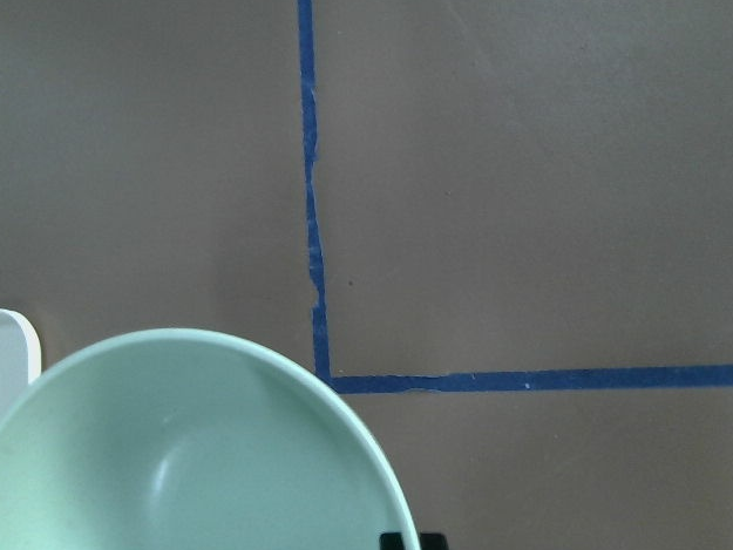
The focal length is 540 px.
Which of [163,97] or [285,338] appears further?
[163,97]

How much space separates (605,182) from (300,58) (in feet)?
0.633

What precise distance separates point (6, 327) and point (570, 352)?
39.7 centimetres

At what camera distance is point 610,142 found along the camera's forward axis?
267 mm

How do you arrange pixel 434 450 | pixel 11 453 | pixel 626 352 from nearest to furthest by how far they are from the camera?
pixel 11 453
pixel 626 352
pixel 434 450

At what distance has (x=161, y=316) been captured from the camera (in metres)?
0.359

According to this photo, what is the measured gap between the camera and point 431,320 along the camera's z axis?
294mm

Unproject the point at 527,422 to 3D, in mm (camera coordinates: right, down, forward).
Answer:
(81, 74, 272)

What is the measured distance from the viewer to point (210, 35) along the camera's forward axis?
0.359 meters

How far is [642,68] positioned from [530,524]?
0.231 meters

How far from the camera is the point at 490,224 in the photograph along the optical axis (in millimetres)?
286

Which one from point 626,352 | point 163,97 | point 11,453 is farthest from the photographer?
point 163,97

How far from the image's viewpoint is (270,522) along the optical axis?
0.607 ft

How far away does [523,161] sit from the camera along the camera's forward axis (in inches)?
11.08

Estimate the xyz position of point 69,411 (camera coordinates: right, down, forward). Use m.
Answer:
(-0.100, 0.046, 0.182)

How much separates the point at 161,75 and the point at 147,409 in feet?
0.880

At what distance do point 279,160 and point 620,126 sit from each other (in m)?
0.191

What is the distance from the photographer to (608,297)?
0.864 ft

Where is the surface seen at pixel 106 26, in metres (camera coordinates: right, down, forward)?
(-0.190, -0.182, 0.395)

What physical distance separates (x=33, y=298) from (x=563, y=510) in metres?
0.383

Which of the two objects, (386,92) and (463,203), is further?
(386,92)

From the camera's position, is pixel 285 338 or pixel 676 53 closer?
pixel 676 53

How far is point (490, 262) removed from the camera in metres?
0.284
